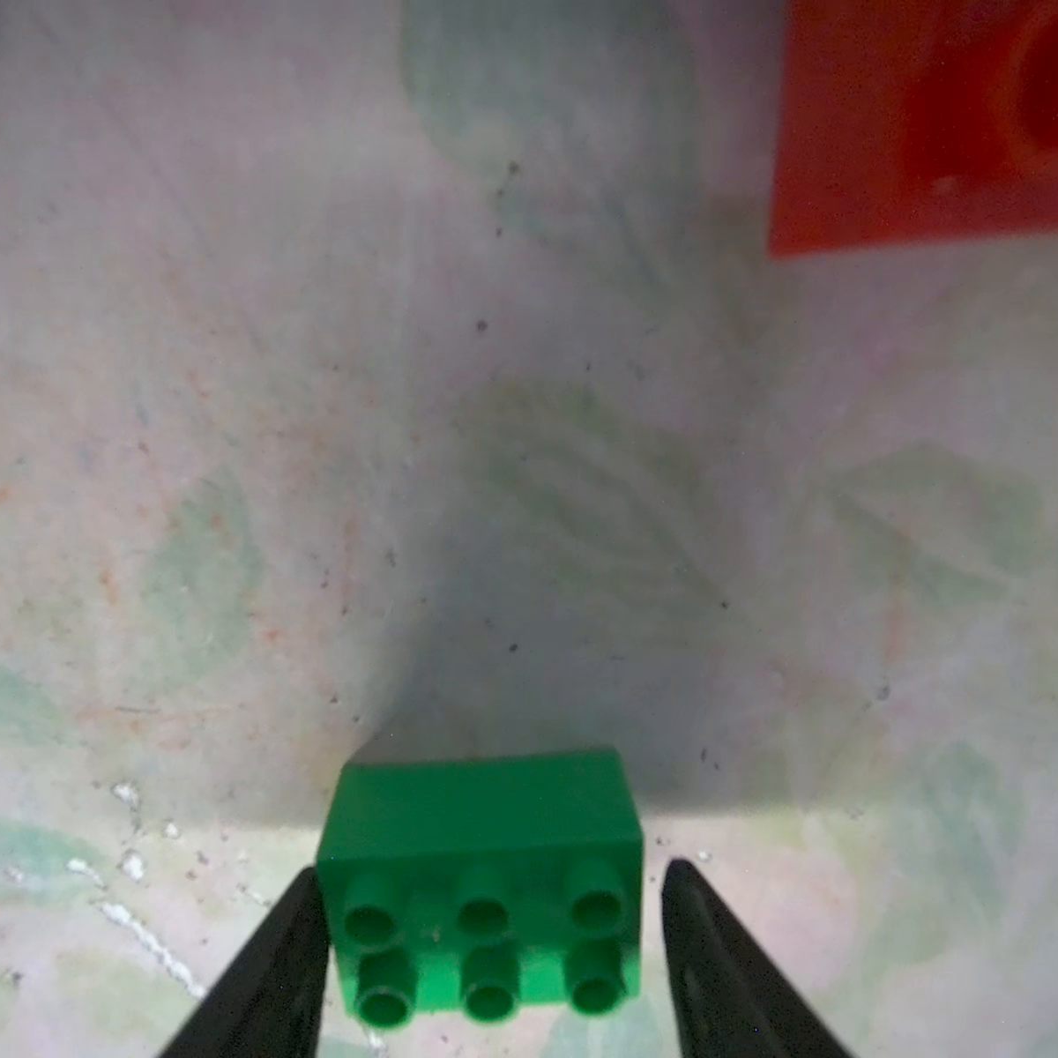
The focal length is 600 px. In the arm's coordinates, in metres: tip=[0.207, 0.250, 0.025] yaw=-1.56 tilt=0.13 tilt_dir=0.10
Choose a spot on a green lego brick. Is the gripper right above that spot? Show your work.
Green lego brick: pixel (479, 805)
Going straight down, the gripper lands at: (485, 888)
Offset right in the picture ≈ -0.001 m
Offset up in the picture ≈ 0.013 m
Picture right, in the arm's axes = (cos(yaw), sin(yaw)) = (cos(-1.56), sin(-1.56)) = (0.011, -1.000)
Picture up, in the arm's axes = (-sin(yaw), cos(yaw)) = (1.000, 0.011)
Move = offset right × picture right + offset up × picture up = -0.001 × (0.011, -1.000) + 0.013 × (1.000, 0.011) = (0.013, 0.001) m
Goal = tip + move = (0.207, 0.250) + (0.013, 0.001) = (0.220, 0.251) m
Distance to move = √(0.013² + 0.001²) = 0.013 m
Lined up (within 0.02 m)? 0.013 < 0.02, so yes
